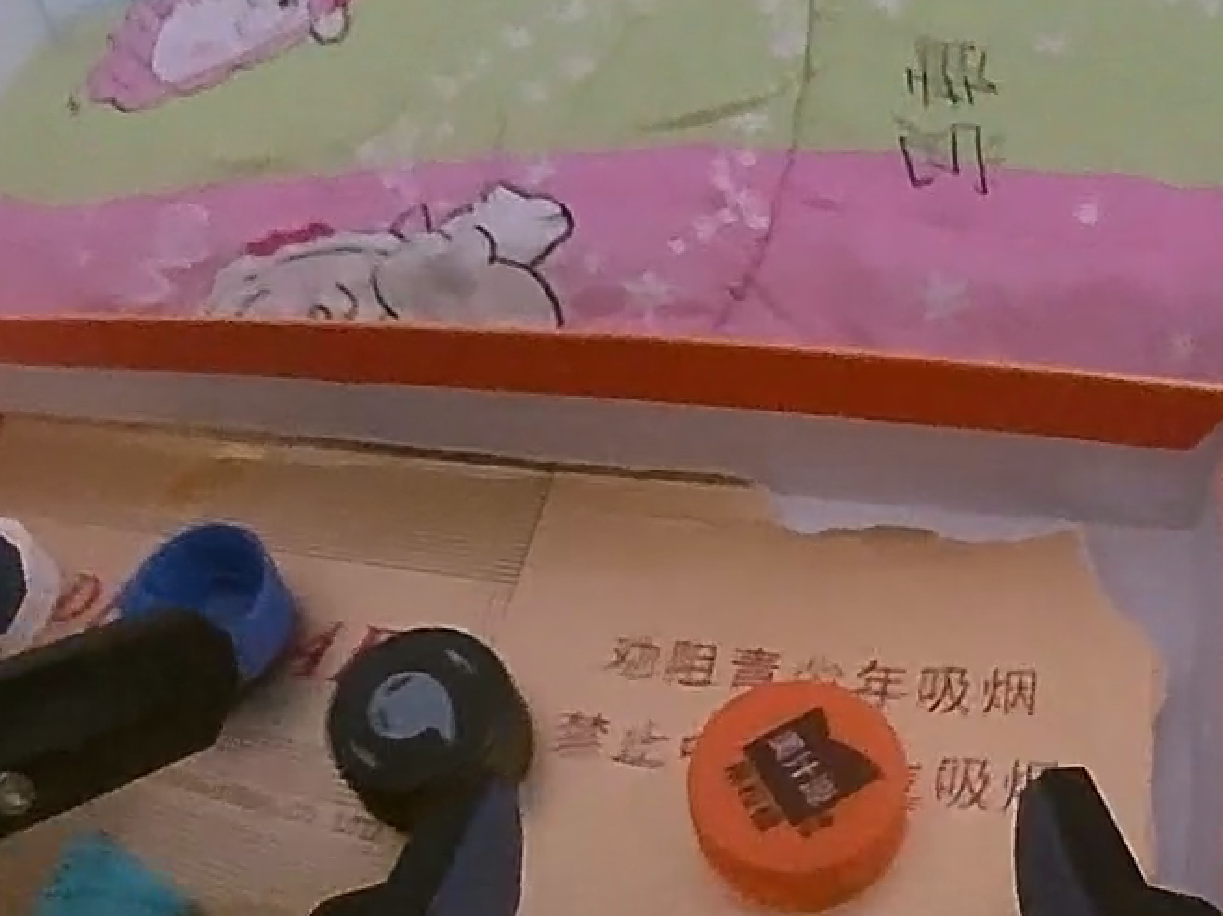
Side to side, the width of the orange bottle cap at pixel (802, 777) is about 2.8 centimetres.
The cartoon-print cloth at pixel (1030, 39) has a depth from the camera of 26.8 centimetres.
